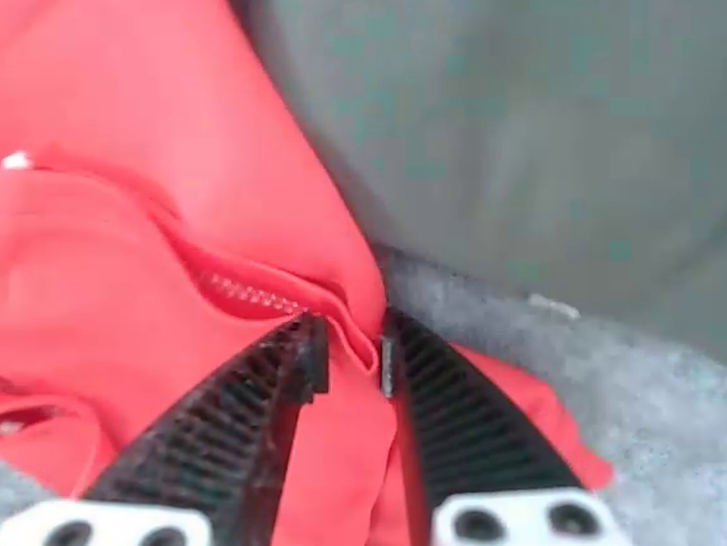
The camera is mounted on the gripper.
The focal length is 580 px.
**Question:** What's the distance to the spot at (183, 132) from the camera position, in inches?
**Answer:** 5in

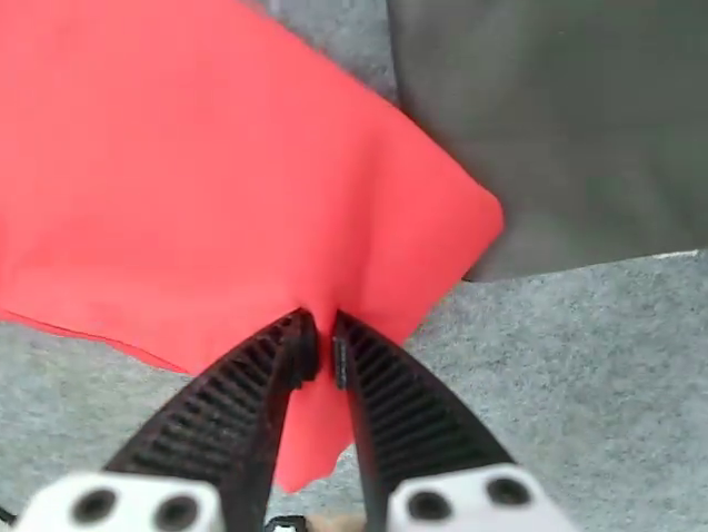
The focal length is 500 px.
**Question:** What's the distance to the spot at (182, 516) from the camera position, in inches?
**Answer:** 3in

